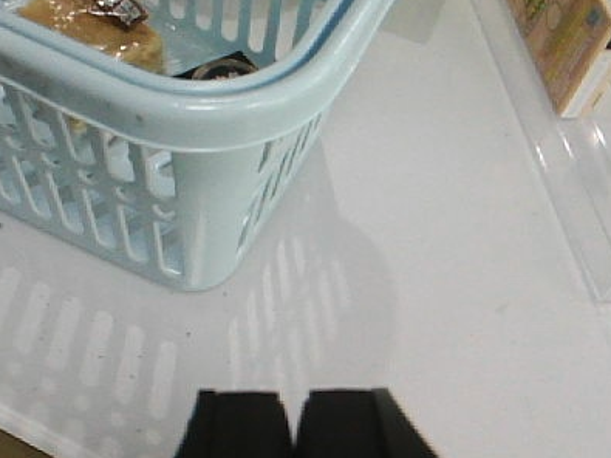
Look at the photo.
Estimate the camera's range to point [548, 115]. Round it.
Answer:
53 centimeters
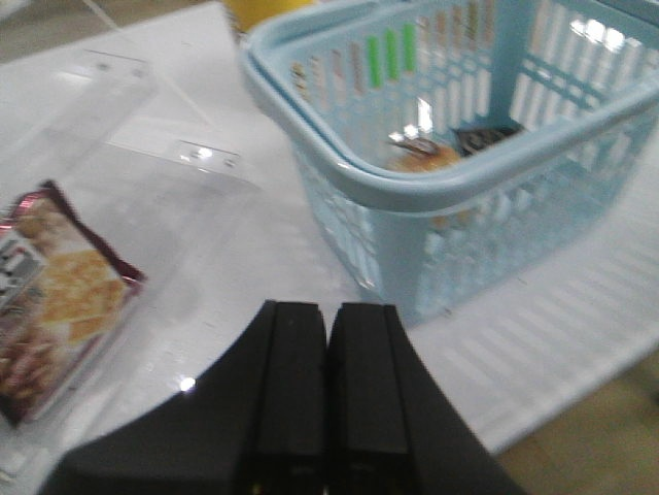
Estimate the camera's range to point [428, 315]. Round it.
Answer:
42 centimeters
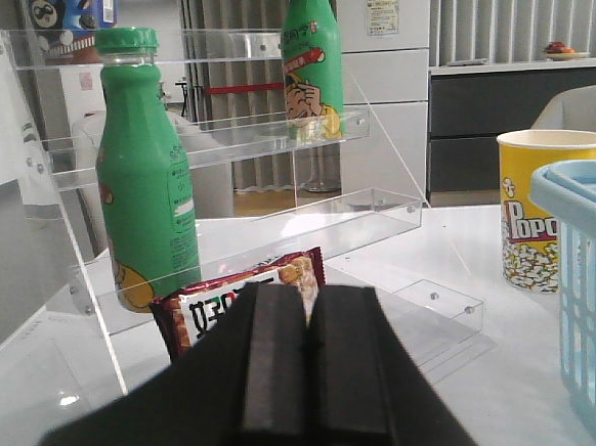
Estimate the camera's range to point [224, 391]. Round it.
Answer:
7 centimeters
